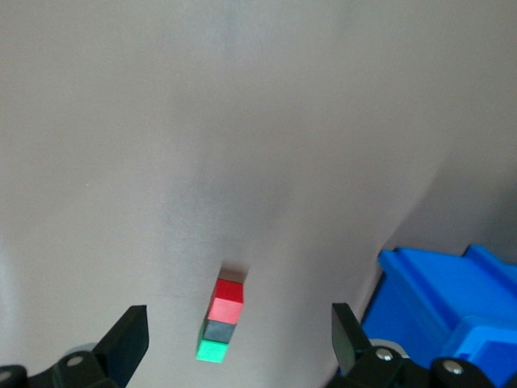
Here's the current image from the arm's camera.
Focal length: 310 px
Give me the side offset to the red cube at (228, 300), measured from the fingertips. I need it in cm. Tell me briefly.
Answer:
It's 2.5 centimeters to the left.
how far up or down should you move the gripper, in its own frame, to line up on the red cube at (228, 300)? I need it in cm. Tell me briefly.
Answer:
Move 8.6 centimeters down.
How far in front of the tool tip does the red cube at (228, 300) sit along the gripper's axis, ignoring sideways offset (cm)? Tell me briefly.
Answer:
19.4 centimeters more.
